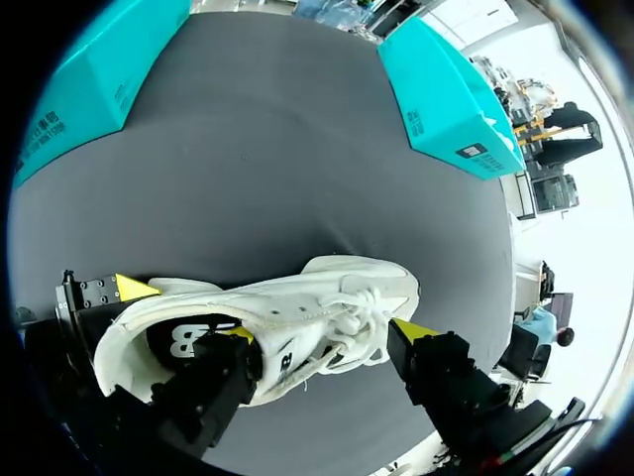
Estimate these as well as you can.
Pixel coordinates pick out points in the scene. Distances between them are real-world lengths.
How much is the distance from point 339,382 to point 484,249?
451 mm
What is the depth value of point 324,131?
231 mm
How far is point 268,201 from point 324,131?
116 mm
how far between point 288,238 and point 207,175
106 mm
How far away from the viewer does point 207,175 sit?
168 mm
